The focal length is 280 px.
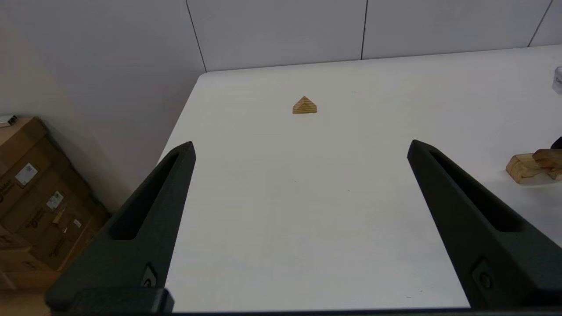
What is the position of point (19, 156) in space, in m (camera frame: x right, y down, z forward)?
(-0.804, -0.015, 0.851)

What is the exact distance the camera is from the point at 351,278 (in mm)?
315

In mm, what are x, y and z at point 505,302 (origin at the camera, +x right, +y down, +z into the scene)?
(54, 34, 69)

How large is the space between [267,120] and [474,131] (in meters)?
0.367

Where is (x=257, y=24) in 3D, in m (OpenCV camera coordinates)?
(-0.063, -0.319, 0.654)

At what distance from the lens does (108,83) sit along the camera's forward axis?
2.491 ft

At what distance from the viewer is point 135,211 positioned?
8.2 cm

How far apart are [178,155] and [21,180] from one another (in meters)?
1.077

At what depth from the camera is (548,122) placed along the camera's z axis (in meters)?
0.486

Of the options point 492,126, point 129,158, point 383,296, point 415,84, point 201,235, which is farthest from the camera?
point 129,158

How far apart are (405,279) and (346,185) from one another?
0.147 m

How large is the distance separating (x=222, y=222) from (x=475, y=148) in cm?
41.0

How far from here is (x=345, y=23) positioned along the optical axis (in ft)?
2.133

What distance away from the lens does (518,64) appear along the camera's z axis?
0.637 metres

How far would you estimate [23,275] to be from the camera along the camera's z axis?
3.269ft

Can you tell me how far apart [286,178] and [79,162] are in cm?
97.6

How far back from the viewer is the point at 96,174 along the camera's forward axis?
1.074 meters

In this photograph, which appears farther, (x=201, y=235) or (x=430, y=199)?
(x=201, y=235)

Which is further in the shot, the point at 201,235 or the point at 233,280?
the point at 201,235

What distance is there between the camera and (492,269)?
2.86 inches

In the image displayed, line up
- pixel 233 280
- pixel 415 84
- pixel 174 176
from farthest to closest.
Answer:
pixel 415 84 → pixel 233 280 → pixel 174 176

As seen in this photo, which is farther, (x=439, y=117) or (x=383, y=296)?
(x=439, y=117)

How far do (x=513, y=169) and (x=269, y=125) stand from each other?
1.266 ft
